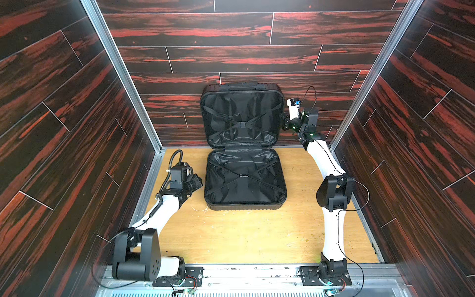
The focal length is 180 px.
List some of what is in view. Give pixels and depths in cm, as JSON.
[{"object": "black hard-shell suitcase", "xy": [242, 122], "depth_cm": 97.8}]
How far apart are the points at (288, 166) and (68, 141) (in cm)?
101.9
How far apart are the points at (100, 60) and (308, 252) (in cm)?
120.8
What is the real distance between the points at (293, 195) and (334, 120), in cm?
52.5
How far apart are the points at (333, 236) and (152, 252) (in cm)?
57.9
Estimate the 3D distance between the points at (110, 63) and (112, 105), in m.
0.188
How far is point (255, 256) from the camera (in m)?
0.814
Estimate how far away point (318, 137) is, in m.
0.736
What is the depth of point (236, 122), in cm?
96.6
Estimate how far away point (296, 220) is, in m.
0.916
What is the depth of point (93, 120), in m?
0.705
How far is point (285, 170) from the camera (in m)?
1.104
